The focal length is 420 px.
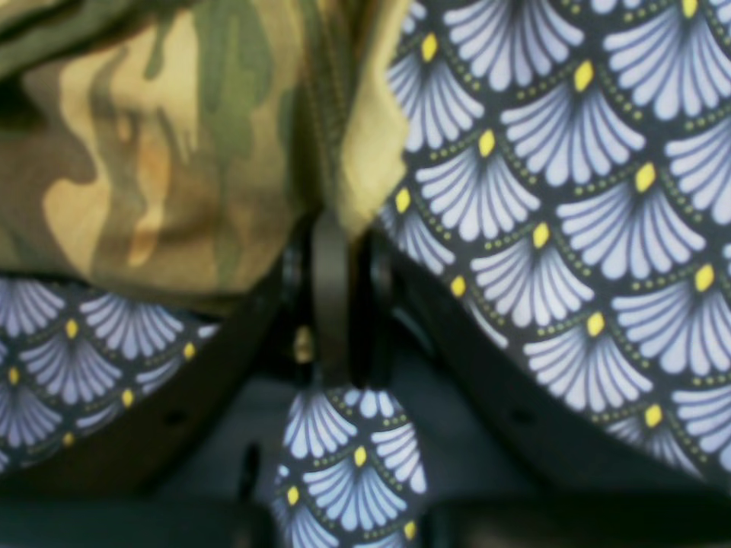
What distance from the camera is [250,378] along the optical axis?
0.217 ft

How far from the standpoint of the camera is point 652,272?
110 millimetres

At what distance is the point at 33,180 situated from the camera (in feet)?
0.368

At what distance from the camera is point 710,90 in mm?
102

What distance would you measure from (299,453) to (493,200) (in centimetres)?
9.6

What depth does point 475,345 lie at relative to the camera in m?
0.074

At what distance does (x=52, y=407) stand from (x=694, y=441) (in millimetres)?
200

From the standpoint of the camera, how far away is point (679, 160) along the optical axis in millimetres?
105

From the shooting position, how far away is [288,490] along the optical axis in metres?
0.133

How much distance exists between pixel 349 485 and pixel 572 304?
87mm

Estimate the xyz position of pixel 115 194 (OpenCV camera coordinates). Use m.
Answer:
(-0.069, -0.022, 0.113)

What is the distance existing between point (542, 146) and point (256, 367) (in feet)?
0.290

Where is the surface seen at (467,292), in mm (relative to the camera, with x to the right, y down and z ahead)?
(28, 5, 116)

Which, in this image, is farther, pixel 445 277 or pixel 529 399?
pixel 445 277

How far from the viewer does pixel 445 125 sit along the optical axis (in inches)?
4.28

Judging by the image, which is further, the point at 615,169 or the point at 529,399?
the point at 615,169

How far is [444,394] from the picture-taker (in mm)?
70

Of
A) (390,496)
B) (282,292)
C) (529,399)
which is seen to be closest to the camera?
(529,399)

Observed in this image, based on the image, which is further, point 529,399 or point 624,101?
point 624,101

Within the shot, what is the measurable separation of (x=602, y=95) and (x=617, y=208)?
0.028 meters

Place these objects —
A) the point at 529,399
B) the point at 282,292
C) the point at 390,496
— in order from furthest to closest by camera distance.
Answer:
the point at 390,496 > the point at 282,292 > the point at 529,399

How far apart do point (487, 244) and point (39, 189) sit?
0.124m

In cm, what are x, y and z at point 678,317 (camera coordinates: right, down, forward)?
(8.3, 1.2, 11.2)
